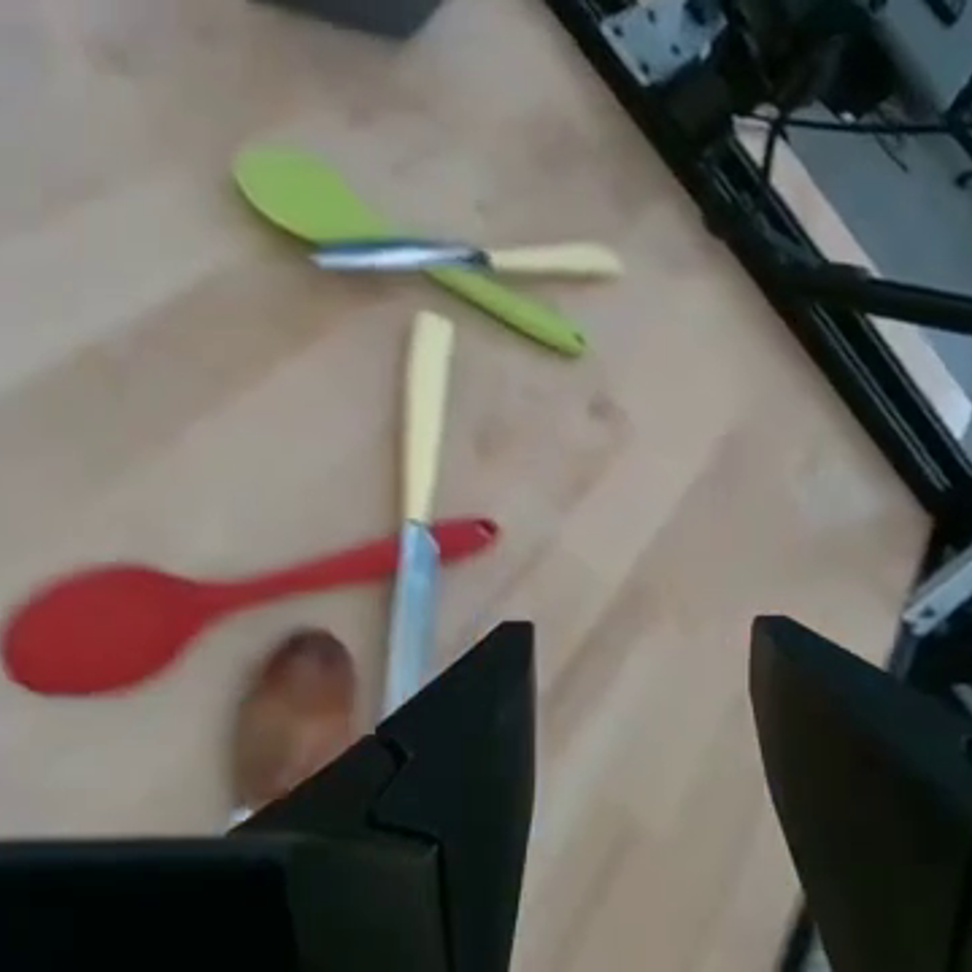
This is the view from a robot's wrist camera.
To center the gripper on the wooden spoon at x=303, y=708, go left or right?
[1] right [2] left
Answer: 2
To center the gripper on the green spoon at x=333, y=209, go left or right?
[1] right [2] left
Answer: 2
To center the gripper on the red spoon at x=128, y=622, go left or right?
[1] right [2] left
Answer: 2
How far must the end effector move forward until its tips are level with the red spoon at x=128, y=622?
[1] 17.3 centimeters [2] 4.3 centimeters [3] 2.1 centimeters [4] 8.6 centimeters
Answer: 1
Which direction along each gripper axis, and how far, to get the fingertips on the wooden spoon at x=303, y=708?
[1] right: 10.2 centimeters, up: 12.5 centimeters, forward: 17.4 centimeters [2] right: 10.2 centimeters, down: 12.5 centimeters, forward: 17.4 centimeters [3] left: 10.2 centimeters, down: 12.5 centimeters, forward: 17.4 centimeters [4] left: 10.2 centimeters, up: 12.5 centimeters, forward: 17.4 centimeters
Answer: 3
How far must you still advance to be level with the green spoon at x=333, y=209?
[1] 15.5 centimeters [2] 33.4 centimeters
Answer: 2
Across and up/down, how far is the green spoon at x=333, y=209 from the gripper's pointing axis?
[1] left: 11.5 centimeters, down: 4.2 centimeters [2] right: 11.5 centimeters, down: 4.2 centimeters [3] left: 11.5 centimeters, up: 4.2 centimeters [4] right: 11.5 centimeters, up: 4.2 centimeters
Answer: 3
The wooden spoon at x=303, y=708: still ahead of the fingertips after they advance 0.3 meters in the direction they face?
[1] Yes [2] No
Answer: 2
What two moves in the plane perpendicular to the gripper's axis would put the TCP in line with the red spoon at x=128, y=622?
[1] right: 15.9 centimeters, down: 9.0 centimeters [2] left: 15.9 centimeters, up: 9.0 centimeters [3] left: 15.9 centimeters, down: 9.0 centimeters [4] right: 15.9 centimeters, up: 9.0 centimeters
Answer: 3
